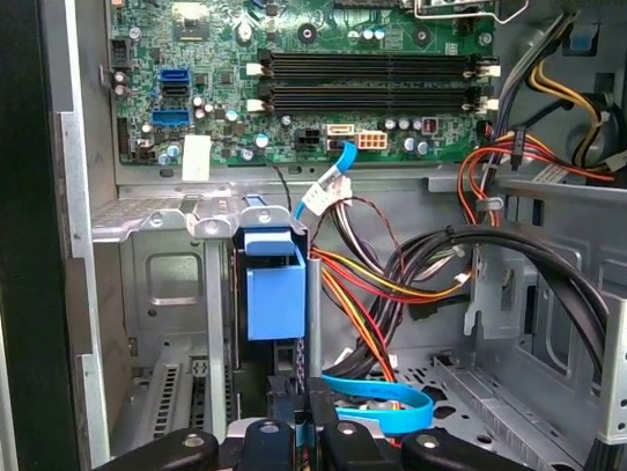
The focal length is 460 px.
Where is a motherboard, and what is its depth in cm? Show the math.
Pixel: (281, 48)
Edges: (110, 51), (491, 51)
Size in the image = 491 - 110 = 381 px
Physical size ~ 24.3 cm
Distance = focal length * physical size / size in the image = 460 * 24.3 / 381 = 29.3 cm
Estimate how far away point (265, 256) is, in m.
0.160
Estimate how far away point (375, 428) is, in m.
0.110
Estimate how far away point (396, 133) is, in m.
0.298
